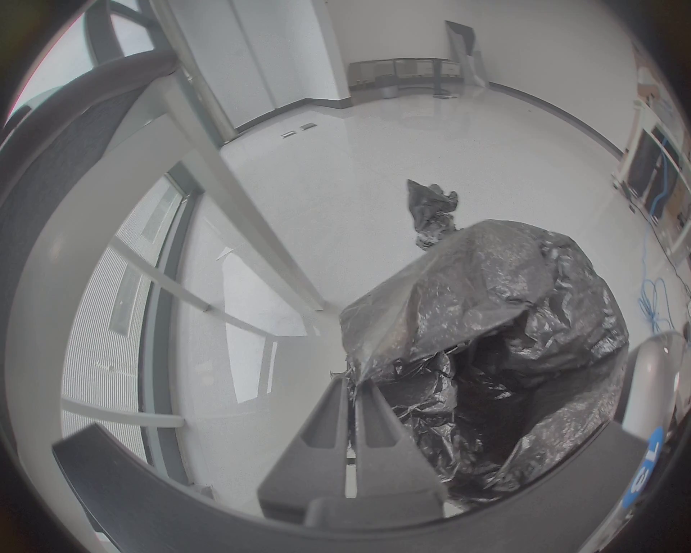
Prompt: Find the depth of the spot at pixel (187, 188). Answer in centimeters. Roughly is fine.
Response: 87 cm

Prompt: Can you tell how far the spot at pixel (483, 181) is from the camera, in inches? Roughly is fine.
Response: 20 in

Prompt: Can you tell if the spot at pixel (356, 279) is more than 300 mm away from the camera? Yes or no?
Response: yes

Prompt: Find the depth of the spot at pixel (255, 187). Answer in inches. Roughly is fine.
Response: 31 in

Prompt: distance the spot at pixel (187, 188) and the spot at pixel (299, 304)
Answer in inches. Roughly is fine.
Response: 46 in

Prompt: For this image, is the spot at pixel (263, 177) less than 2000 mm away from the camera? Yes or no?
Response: yes

